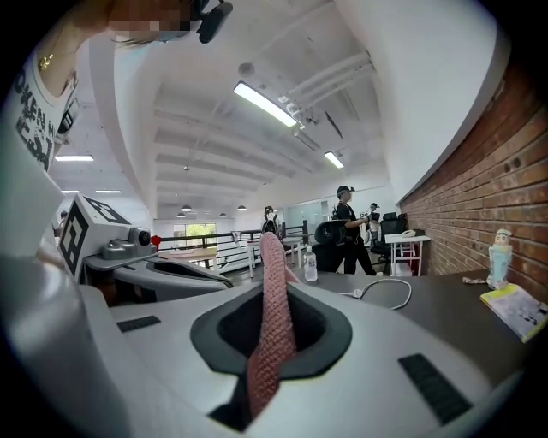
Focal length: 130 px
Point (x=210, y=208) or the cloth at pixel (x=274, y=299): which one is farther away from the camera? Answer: Point (x=210, y=208).
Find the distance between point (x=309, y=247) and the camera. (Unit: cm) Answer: About 75.1 cm.
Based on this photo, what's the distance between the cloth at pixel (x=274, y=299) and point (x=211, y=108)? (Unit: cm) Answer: About 294.2 cm.
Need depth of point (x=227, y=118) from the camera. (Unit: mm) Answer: About 2214 mm.
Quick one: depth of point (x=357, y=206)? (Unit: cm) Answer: About 452.3 cm.
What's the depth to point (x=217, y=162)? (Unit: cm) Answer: About 403.0 cm.
